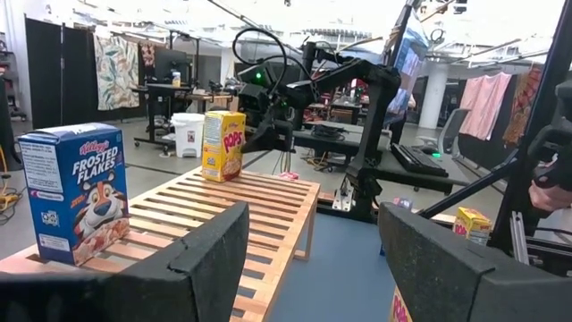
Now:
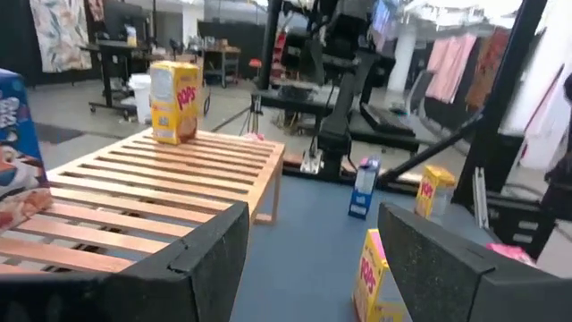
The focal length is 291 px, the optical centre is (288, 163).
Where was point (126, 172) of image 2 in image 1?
[183, 206]
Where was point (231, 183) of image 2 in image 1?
[273, 219]
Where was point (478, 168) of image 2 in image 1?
[515, 212]
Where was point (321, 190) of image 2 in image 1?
[352, 229]
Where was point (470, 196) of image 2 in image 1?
[508, 240]
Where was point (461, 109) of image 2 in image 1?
[499, 147]
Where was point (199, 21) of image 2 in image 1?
[236, 64]
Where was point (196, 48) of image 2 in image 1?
[232, 88]
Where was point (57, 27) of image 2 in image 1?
[114, 72]
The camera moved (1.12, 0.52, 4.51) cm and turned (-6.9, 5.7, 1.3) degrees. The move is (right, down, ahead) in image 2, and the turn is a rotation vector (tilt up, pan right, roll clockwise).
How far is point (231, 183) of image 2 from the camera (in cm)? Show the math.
Match in image 1: (273, 219)
Lens distortion: small
Without the rotation = (273, 219) rotated by (6.9, -5.7, -1.3) degrees = (245, 184)
Parallax in x = 245 − 231 = 14 px
Pixels from centre = 245 − 288 = -43 px
Depth = (focal length × move right − pixels from centre × move ahead) / parallax = (291 × 1.12 − (-43) × 4.51) / 14 = (325.92 − (-193.93)) / 14 = 519.85 / 14 = 37.1 cm
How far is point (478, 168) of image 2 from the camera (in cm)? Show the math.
Match in image 1: (515, 212)
Lens distortion: small
Without the rotation = (515, 212) rotated by (6.9, -5.7, -1.3) degrees = (470, 170)
Parallax in x = 470 − 478 = -8 px, too small to triangulate
Estimated depth ≈ 73.0 cm
